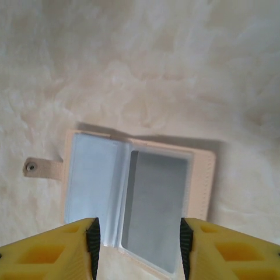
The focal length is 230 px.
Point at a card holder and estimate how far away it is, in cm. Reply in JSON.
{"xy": [139, 195], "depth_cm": 19.7}
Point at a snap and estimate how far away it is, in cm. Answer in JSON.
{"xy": [31, 167], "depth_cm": 24.9}
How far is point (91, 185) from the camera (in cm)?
22.5
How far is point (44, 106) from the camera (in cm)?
28.9
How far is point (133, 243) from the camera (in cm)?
19.8
